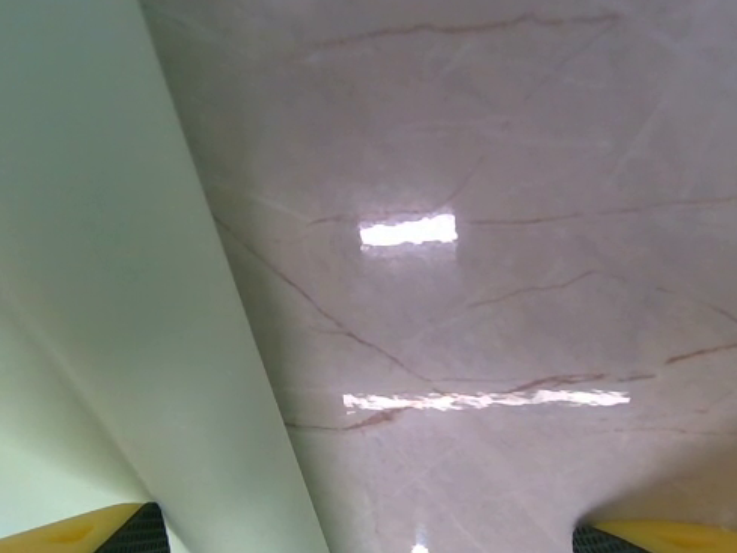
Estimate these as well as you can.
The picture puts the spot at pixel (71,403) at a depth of 83 millimetres.
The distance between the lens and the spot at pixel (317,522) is 94 millimetres.
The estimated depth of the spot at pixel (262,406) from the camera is 78 millimetres.
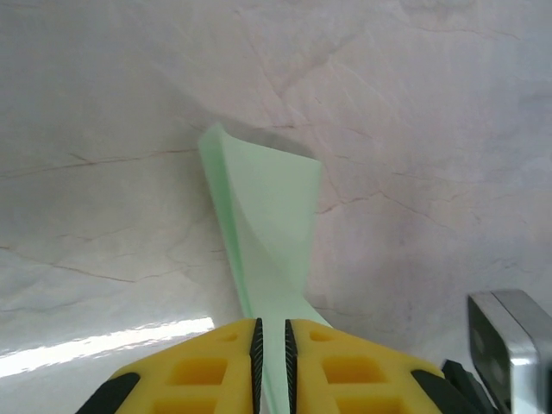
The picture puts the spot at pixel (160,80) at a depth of 137 millimetres.
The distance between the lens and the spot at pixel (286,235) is 184 millimetres.
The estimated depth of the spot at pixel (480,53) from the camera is 270 millimetres.
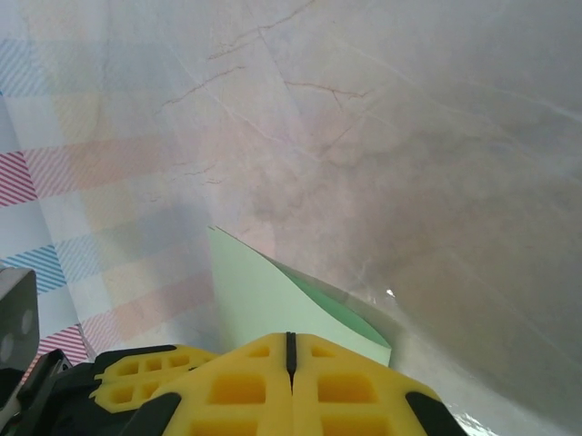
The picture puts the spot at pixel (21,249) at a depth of 620 millimetres.
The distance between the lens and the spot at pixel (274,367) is 72 millimetres.
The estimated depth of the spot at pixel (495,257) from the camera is 72 millimetres.
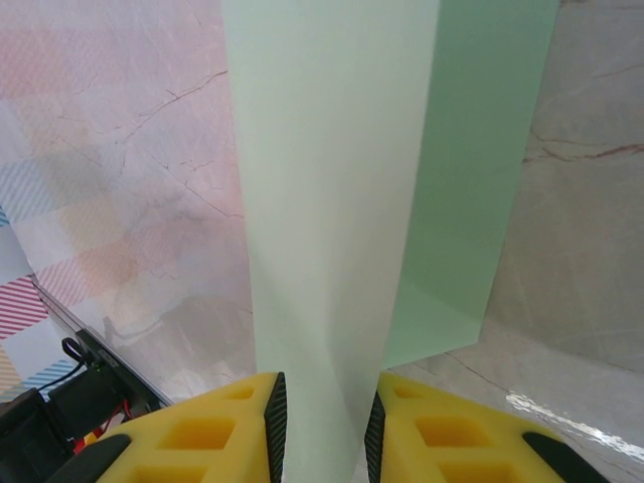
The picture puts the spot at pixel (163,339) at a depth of 298 millimetres.
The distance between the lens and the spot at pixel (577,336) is 90 millimetres.
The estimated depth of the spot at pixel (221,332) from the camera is 221 millimetres.
